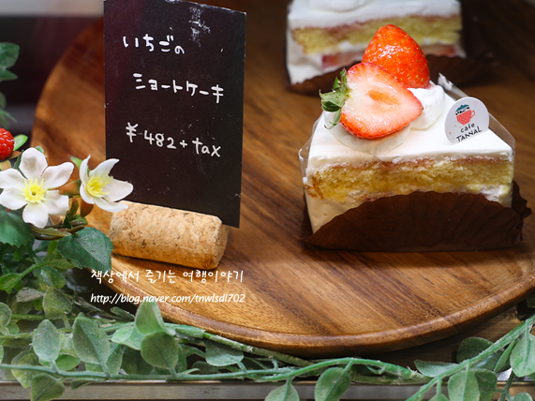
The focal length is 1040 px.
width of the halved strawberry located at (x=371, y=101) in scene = 29mm
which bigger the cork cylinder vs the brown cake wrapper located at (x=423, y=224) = the brown cake wrapper
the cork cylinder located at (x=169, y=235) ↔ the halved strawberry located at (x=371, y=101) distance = 94mm
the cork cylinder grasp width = 20mm
